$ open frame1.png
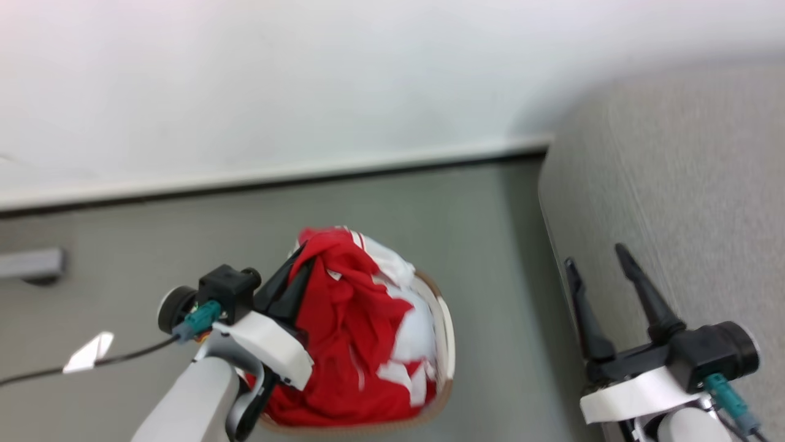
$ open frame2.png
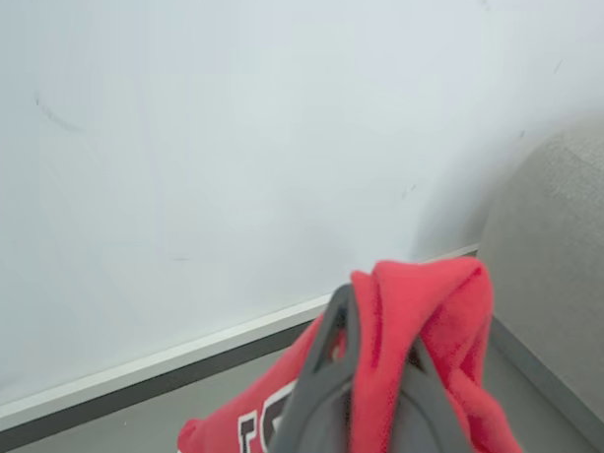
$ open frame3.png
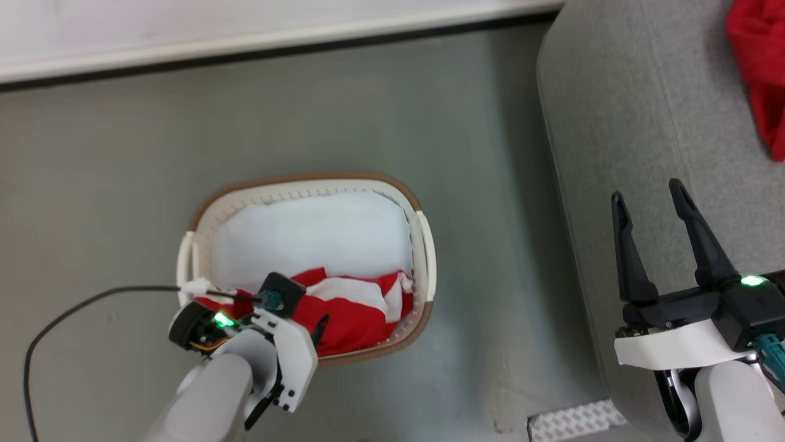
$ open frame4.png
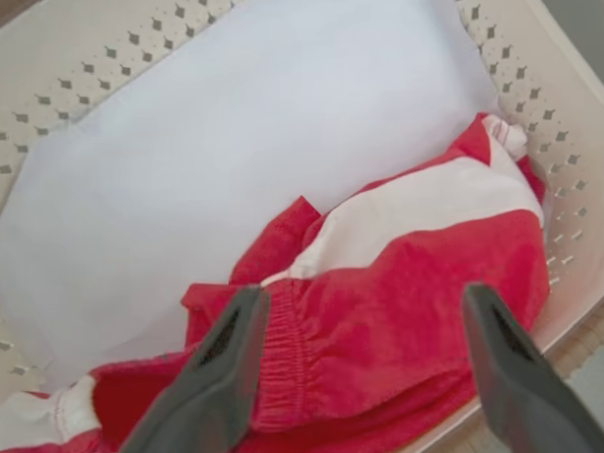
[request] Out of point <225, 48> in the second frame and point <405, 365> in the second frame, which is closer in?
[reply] point <405, 365> in the second frame
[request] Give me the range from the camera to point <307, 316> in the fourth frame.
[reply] 7.2 in
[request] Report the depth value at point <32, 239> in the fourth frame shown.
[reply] 10.3 in
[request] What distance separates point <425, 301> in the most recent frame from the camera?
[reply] 7.0 in
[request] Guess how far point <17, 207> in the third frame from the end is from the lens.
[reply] 17.3 in
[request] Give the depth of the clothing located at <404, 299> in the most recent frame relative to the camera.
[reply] 7.0 in
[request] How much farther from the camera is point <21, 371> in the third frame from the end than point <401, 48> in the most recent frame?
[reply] 10.3 in
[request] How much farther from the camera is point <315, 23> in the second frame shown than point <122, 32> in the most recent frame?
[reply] 8.5 in
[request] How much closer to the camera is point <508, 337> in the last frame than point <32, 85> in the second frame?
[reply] 12.1 in
